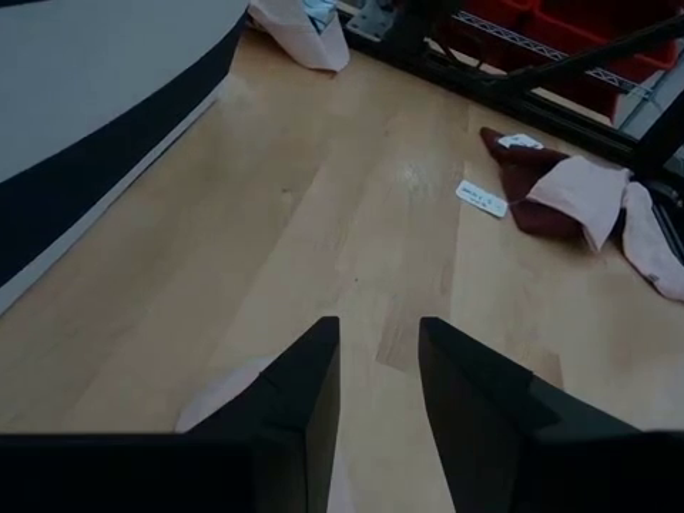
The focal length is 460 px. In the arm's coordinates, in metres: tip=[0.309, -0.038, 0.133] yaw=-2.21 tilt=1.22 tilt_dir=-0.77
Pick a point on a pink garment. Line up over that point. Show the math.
Pink garment: pixel (584, 190)
Going straight down, the gripper lands: below the picture
Error right in the picture ≈ 0.258 m
Error up in the picture ≈ 0.304 m
Picture right, in the arm's axes = (cos(yaw), sin(yaw)) = (cos(-2.21), sin(-2.21)) = (-0.597, -0.803)
Picture up, in the arm's axes = (-sin(yaw), cos(yaw)) = (0.803, -0.597)
Move = error right × picture right + error up × picture up = 0.258 × (-0.597, -0.803) + 0.304 × (0.803, -0.597) = (0.090, -0.389) m
Goal = tip + move = (0.309, -0.038) + (0.090, -0.389) = (0.399, -0.427) m
Distance to move = √(0.090² + (-0.389)²) = 0.399 m
Lined up already (within 0.02 m)? 0.399 ≥ 0.02, so no
